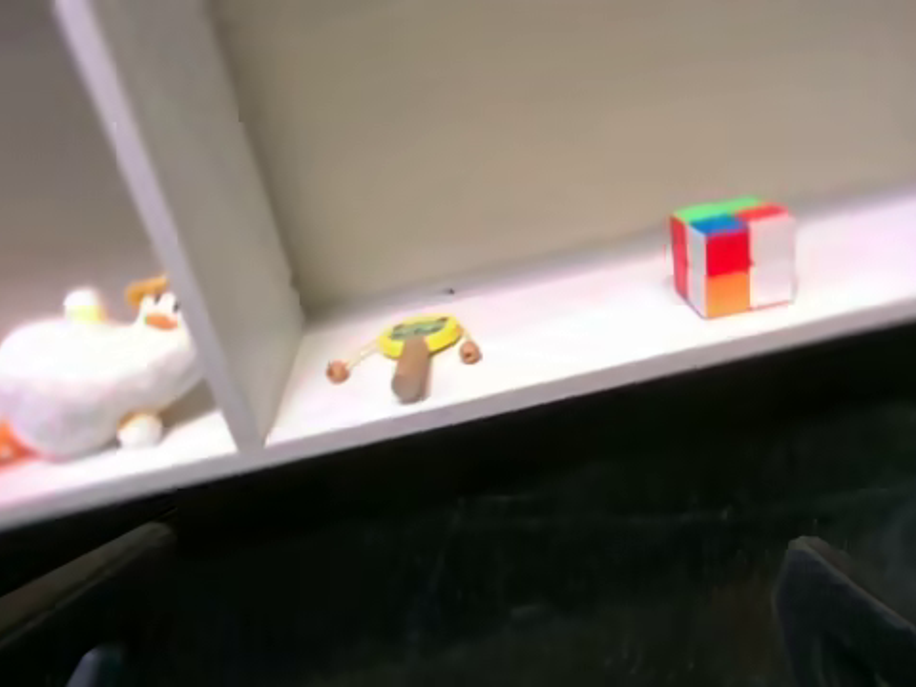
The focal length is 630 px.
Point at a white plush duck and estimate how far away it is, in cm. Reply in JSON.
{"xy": [83, 373], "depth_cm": 31.0}
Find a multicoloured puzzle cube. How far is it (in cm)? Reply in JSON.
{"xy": [735, 256], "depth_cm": 33.7}
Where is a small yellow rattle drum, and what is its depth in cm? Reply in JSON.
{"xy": [413, 353], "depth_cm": 35.7}
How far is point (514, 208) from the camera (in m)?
0.47
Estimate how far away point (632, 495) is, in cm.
36.0
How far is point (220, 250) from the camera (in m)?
0.32
